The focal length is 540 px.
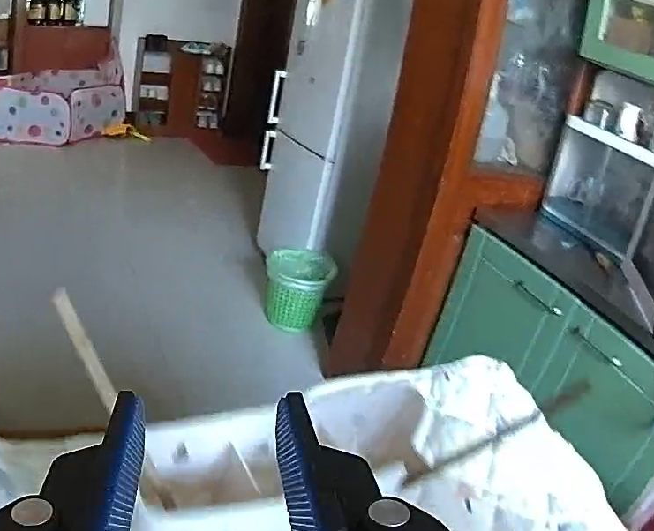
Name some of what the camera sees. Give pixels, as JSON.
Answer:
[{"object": "pale chopstick", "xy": [87, 352]}]

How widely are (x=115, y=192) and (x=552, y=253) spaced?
2.451 metres

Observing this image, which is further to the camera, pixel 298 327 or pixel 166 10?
pixel 166 10

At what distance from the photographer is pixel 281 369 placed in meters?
1.893

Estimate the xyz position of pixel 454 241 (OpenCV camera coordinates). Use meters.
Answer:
(0.348, -0.065, 1.447)

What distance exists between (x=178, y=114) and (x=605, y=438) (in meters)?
3.939

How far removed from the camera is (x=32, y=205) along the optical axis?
2.551m

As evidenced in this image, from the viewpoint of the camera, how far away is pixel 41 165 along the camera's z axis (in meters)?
3.066

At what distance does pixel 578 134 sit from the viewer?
141.2cm

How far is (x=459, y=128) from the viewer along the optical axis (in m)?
1.287

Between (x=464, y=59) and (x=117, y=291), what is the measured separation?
1563 millimetres

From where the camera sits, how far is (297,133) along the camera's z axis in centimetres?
220.1

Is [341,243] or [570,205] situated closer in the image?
[570,205]

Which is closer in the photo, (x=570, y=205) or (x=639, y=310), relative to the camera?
(x=639, y=310)

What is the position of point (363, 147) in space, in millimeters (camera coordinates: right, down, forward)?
(147, -447, 2058)

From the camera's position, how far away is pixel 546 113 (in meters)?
1.487

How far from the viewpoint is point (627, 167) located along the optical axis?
4.164ft

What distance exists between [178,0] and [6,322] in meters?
3.204
